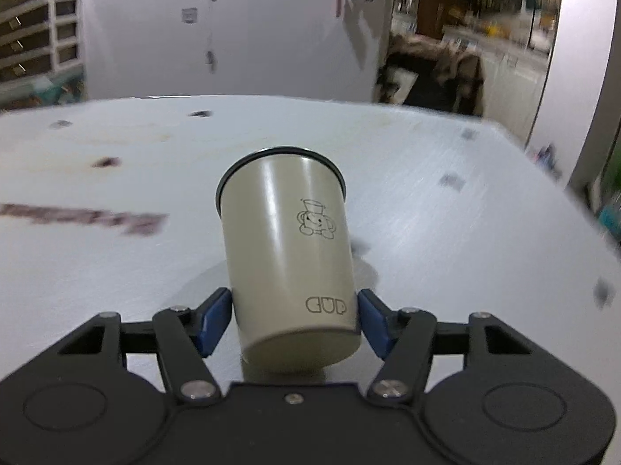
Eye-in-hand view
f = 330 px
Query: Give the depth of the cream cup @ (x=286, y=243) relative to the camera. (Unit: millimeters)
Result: 128 millimeters
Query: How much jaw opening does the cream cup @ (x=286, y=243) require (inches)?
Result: 2.1 inches
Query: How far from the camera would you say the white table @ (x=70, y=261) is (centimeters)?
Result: 21.2 centimeters
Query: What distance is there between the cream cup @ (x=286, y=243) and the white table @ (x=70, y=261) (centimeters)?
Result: 19.5 centimeters
